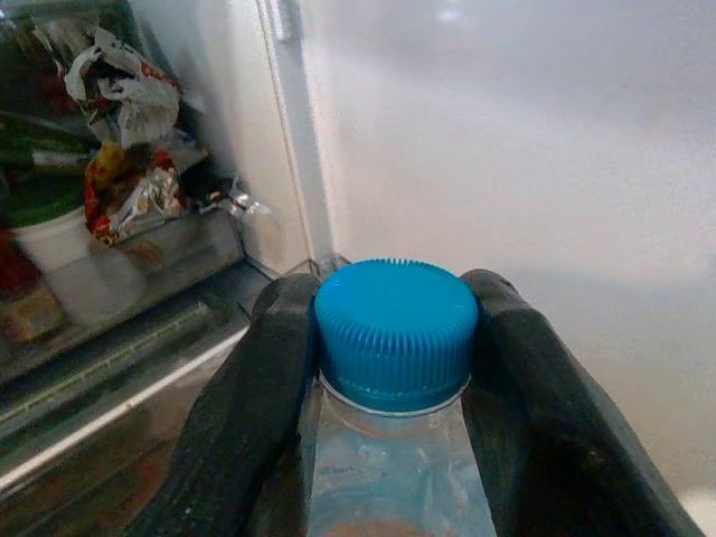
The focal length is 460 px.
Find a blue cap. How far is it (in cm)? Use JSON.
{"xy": [396, 319], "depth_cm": 7.4}
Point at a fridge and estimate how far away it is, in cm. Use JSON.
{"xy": [526, 140], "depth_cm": 22.3}
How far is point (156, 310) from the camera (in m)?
0.589
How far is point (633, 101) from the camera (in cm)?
17.5
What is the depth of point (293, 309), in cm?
7.7
